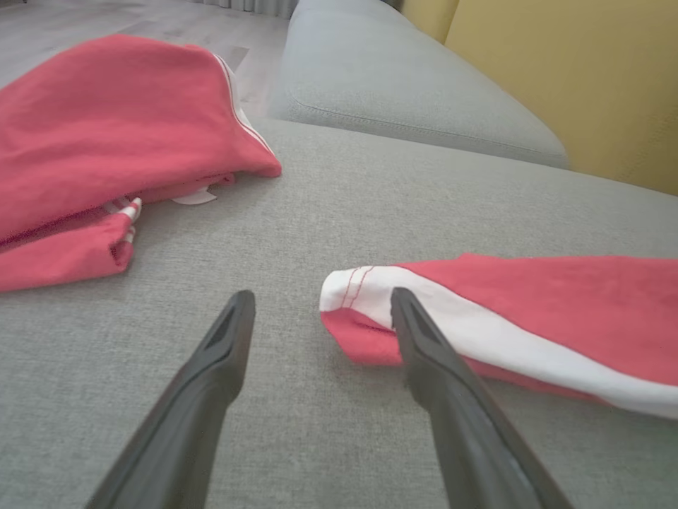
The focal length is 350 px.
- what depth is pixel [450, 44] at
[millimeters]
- Roughly 1376 mm
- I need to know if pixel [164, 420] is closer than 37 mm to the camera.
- No
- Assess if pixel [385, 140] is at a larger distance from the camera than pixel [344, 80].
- No
